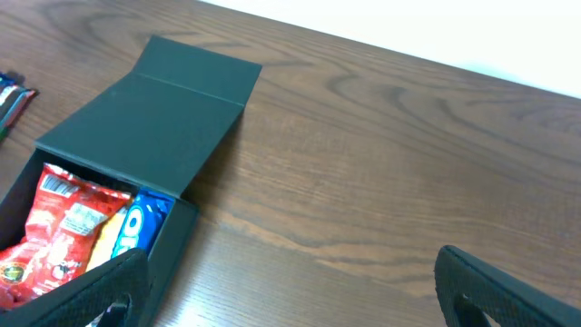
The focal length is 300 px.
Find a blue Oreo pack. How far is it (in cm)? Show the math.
Location: (148, 212)
Opposite edges: (125, 220), (156, 235)
Apparent size = sqrt((156 - 125)^2 + (235 - 220)^2) = 34 px
Real size: about 3.9 cm
Depth = focal length * real size / apparent size = 300 * 3.9 / 34 = 34.4 cm
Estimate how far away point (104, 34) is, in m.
0.500
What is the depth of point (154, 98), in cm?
43.9
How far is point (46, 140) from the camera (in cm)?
35.8
